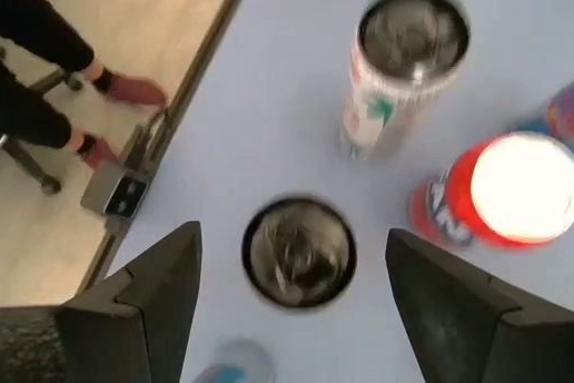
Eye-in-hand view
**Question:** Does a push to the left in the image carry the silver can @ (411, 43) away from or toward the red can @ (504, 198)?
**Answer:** away from

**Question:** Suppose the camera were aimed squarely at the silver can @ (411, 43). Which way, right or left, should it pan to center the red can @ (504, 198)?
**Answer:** right

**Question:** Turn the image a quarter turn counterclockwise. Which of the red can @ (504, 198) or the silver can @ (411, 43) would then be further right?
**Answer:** the red can

